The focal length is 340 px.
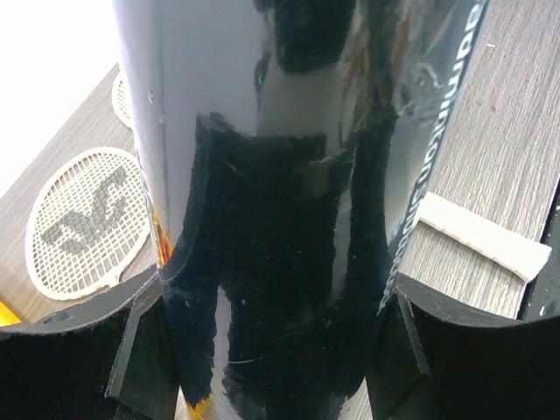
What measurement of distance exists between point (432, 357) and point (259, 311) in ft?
0.117

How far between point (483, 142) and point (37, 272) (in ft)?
1.785

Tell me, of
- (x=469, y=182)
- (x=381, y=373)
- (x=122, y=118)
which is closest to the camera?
(x=381, y=373)

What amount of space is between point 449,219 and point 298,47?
0.284 metres

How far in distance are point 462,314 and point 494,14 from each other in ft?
1.550

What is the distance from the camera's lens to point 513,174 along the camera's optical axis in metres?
0.310

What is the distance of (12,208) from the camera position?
1.738 feet

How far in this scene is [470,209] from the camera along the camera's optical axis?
30.7 centimetres

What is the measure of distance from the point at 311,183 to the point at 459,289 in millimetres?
272

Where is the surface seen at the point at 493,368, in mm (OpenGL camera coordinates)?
(33, -25, -53)

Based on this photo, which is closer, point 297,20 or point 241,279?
point 297,20

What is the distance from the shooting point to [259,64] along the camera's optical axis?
0.048 m

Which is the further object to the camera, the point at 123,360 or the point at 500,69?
the point at 500,69

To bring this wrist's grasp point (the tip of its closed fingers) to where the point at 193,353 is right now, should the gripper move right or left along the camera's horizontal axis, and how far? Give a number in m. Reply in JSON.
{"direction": "left", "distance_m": 0.019}

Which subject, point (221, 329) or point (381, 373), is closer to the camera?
point (221, 329)

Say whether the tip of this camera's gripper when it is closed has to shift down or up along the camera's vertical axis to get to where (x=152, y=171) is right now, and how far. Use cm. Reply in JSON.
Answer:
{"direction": "up", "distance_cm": 2.6}

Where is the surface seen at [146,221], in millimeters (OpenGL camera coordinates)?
(-164, -12, -419)

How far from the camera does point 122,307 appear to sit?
0.082 m

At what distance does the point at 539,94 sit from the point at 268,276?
0.397m

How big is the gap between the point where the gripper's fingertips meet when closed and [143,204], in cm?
33.4

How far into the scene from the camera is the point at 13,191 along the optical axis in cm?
55.1

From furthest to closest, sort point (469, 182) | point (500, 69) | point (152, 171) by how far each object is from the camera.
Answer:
1. point (500, 69)
2. point (469, 182)
3. point (152, 171)

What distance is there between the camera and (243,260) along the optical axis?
0.066 m

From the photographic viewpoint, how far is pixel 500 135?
0.331 meters

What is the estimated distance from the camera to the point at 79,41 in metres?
0.606

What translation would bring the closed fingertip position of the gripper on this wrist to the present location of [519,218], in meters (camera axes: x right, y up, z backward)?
(0.207, 0.013, -0.141)

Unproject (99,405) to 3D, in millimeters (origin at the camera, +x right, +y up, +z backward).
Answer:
(-37, -40, -69)
